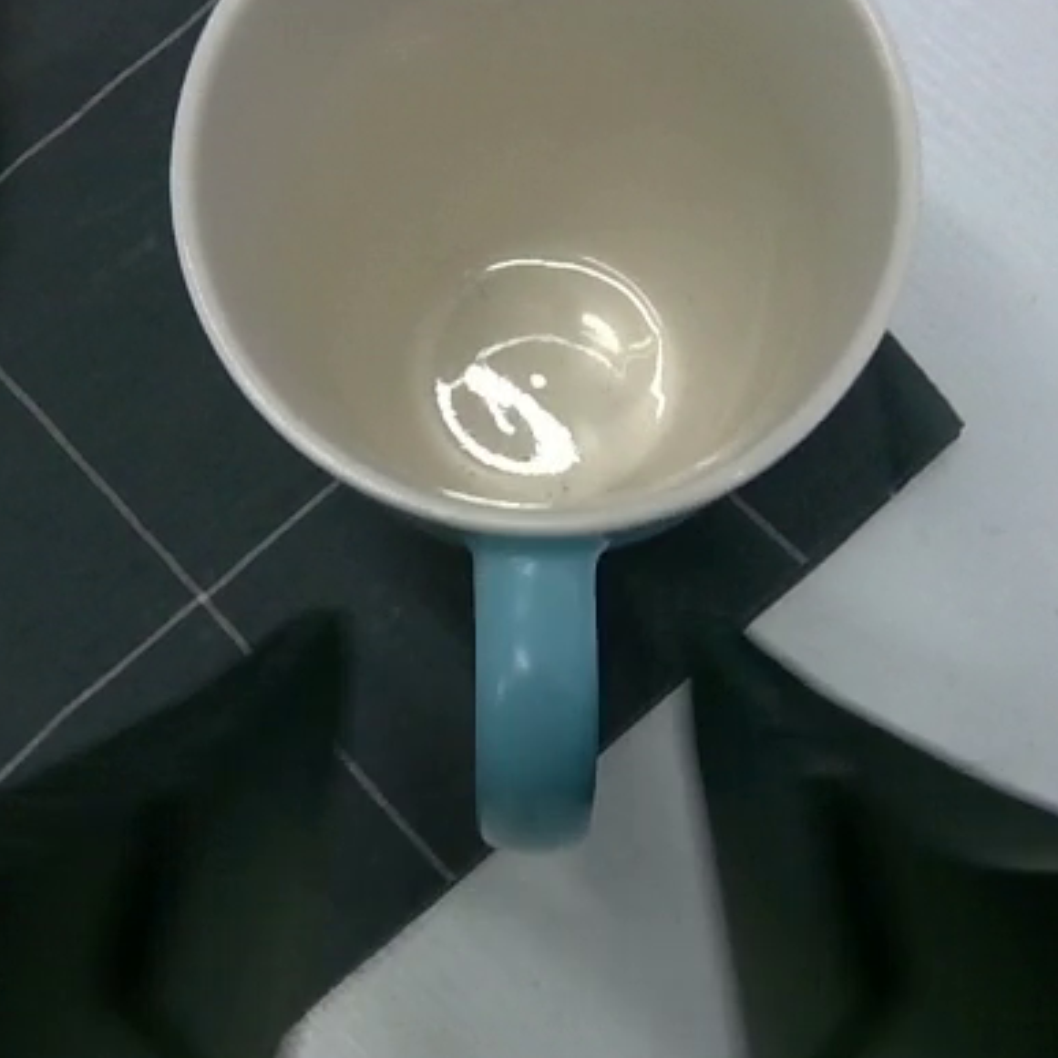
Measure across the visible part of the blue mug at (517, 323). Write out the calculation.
Physical span ≈ 7.6 cm
Opposite edges: (295, 447), (910, 107)
Span in pixels = √((910 - 295)² + (447 - 107)²) = 703 px
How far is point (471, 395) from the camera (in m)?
0.180
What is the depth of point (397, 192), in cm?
15.6
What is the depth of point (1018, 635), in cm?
20.6
